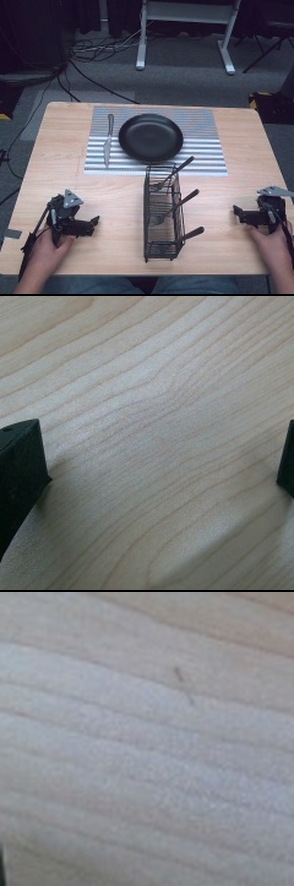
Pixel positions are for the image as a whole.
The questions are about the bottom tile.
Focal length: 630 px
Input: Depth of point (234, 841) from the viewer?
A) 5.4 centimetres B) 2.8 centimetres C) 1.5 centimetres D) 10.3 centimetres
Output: D
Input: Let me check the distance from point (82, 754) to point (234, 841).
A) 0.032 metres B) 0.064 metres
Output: A
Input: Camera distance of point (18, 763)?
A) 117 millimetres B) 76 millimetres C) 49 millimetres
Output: A
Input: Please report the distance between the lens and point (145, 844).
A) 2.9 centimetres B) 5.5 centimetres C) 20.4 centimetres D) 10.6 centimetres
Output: D
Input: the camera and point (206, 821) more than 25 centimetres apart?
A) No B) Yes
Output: A
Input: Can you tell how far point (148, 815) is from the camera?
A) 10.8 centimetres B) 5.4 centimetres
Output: A
